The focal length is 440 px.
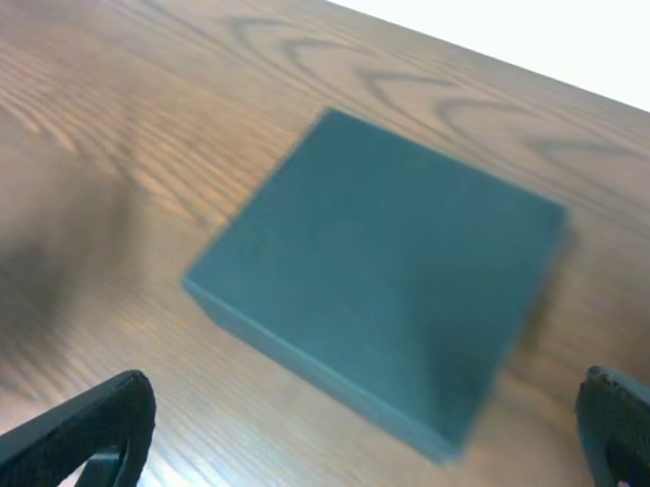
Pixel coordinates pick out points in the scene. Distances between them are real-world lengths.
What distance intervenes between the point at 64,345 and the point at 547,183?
44.5cm

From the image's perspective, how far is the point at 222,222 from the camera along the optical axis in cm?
41.6

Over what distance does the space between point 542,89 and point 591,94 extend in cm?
5.2

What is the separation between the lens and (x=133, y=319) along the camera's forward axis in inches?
14.79

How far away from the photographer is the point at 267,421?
0.325m

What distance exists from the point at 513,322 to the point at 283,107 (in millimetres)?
339

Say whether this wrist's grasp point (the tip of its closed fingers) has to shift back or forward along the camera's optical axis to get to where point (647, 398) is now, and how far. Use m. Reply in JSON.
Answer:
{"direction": "back", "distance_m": 0.021}

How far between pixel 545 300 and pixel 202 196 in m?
0.323

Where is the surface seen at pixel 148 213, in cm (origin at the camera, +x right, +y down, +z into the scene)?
(-16.5, -2.9, 42.9)

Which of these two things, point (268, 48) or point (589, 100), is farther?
point (268, 48)

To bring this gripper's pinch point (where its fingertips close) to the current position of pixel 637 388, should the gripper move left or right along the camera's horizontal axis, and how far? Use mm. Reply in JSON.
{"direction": "right", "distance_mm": 50}

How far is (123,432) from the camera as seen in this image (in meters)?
0.088

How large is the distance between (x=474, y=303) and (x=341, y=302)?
0.082 metres

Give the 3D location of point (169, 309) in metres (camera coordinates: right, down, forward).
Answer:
(-0.128, 0.055, 0.377)

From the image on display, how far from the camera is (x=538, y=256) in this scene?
0.275 meters

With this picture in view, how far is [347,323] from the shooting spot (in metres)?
0.269

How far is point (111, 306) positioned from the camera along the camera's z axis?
1.261ft

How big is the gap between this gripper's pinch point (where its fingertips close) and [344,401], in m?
0.224

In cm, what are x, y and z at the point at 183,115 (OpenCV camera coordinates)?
(-15.2, -13.9, 49.1)

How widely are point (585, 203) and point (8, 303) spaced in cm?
51.7

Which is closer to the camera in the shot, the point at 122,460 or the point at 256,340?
the point at 122,460

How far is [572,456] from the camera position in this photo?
0.289 metres

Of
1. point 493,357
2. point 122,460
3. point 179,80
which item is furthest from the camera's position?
point 179,80

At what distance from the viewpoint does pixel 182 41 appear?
0.557m

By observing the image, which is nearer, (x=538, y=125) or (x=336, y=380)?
(x=336, y=380)

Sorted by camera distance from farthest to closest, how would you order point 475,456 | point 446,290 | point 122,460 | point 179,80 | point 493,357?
point 179,80
point 475,456
point 446,290
point 493,357
point 122,460

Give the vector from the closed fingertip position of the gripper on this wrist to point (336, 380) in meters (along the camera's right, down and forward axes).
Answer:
(-0.001, 0.047, 0.165)
